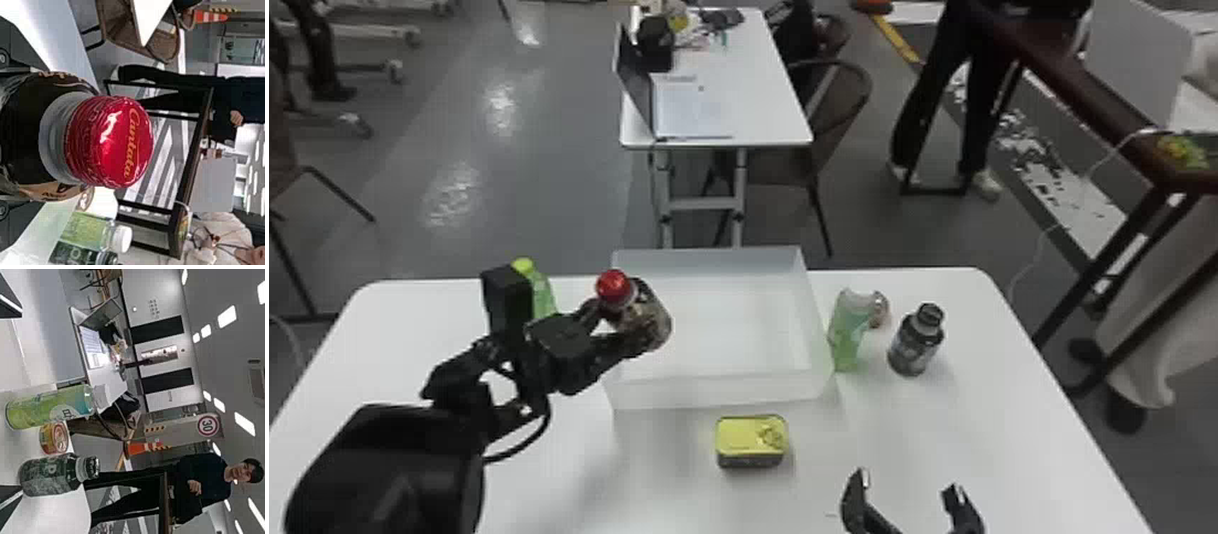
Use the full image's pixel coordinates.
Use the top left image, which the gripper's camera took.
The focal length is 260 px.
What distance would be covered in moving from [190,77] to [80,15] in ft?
3.13

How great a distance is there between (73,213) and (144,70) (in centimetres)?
197.5

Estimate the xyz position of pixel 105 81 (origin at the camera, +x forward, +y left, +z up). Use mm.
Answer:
(2242, 223, 433)

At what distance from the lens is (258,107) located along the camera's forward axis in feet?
6.22

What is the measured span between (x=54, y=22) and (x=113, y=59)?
210.1 centimetres

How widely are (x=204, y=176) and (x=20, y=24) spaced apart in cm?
129.2

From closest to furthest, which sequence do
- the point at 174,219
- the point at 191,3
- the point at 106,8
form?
the point at 174,219 → the point at 106,8 → the point at 191,3

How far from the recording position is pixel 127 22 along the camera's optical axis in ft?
5.09

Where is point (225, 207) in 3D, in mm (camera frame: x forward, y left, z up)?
(1316, -488, -394)

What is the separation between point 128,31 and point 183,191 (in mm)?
948

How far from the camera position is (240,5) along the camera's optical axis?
261.26 inches

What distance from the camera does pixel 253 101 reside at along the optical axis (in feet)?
6.15

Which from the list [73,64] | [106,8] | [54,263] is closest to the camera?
[73,64]

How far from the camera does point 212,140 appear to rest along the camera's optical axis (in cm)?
195.7

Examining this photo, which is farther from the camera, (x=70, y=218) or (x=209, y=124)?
(x=209, y=124)

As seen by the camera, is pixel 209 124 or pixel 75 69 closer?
pixel 75 69

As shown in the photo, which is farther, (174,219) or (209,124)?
(209,124)

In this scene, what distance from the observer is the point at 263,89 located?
1.85 metres

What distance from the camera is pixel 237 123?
173.6cm

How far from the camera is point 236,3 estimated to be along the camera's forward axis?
21.789 feet

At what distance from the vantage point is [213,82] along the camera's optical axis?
6.524ft

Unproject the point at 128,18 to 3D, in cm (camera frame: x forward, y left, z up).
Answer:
(156.6, 2.2, 68.1)

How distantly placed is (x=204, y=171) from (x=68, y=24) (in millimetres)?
1287
